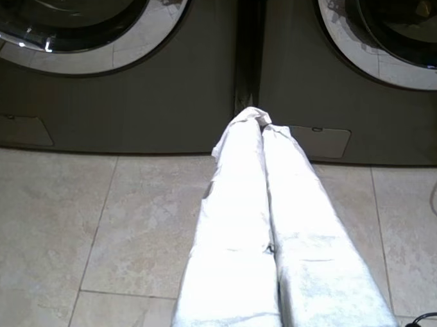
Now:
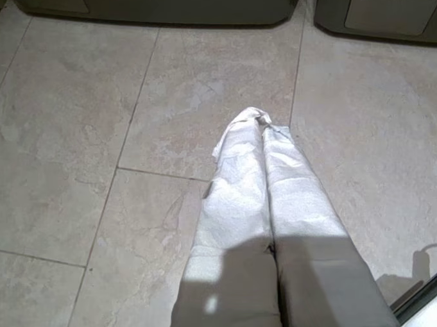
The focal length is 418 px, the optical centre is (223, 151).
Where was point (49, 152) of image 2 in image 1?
[11, 279]
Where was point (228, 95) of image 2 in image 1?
[182, 215]
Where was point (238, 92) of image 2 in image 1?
[191, 212]
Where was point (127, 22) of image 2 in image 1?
[88, 152]
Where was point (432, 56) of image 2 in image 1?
[353, 174]
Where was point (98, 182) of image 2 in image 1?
[61, 306]
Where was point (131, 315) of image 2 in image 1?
out of view
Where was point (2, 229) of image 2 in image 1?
out of view
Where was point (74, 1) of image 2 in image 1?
[40, 136]
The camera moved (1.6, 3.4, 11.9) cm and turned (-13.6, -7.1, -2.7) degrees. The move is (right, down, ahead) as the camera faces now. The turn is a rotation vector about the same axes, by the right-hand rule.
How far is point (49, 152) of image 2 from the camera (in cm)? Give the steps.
In image 1: (11, 279)
Lens distortion: small
Without the rotation = (11, 279) rotated by (13.6, 7.1, 2.7) degrees = (76, 164)
Disparity in x = 76 - 49 = 27 px
Pixels from centre = 76 - 223 = -147 px
Depth = (focal length * move right - pixels from centre * move ahead) / disparity = (418 * 1.6 - (-147) * 11.9) / 27 = (668.8 - (-1749.3)) / 27 = 2418.1 / 27 = 89.6 cm
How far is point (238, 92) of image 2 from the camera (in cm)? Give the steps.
In image 1: (191, 212)
Lens distortion: small
Without the rotation = (191, 212) rotated by (13.6, 7.1, 2.7) degrees = (243, 112)
Disparity in y = 112 - 92 = 20 px
Pixels from centre = 112 - 151 = -39 px
Depth = (focal length * move down - pixels from centre * move ahead) / disparity = (418 * 3.4 - (-39) * 11.9) / 20 = (1421.2 - (-464.1)) / 20 = 1885.3 / 20 = 94.3 cm
